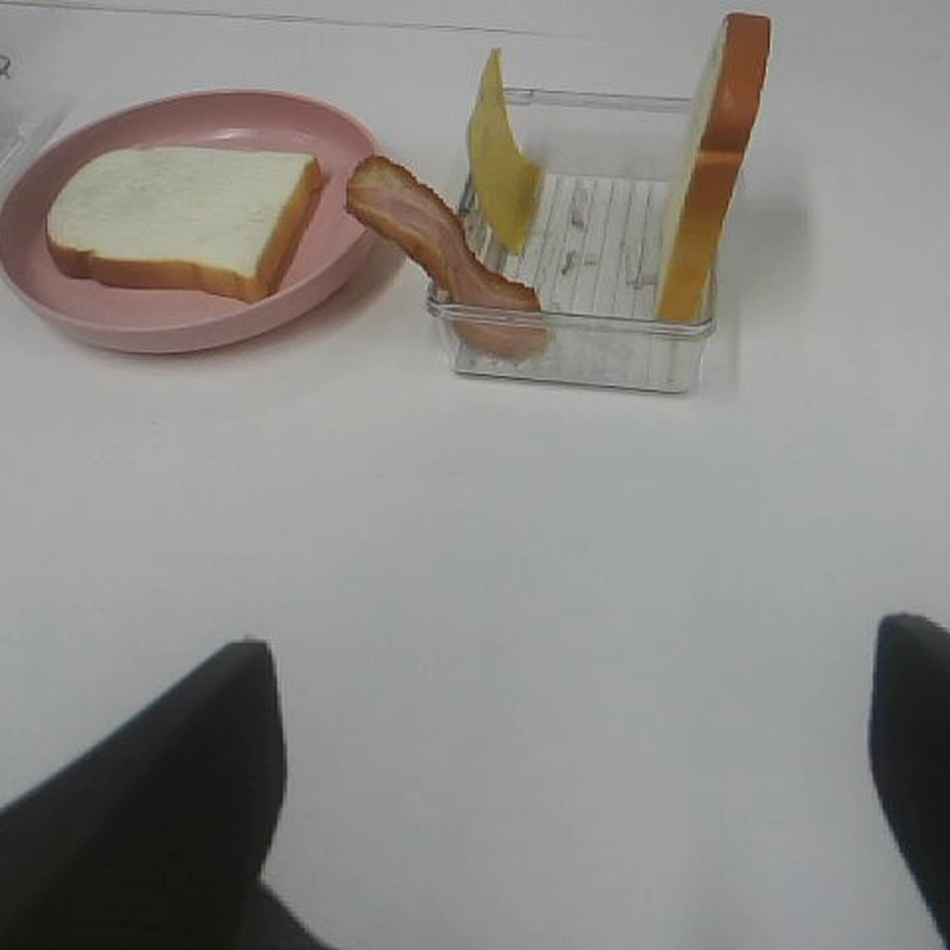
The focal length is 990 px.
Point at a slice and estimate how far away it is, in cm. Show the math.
Position in the image: (173, 216)
Endpoints: (52, 209), (301, 229)
Size in pixels = sqrt((301 - 52)^2 + (229 - 209)^2) = 250 px
Real size ≈ 13.2 cm
Distance from the camera = focal length * real size / size in pixels = 990 * 13.2 / 250 = 52.3 cm
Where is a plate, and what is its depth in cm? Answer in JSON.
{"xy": [137, 321], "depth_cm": 50.8}
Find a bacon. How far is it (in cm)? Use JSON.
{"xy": [388, 198], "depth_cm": 44.7}
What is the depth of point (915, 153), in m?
0.601
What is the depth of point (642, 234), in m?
0.556
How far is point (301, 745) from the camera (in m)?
0.367
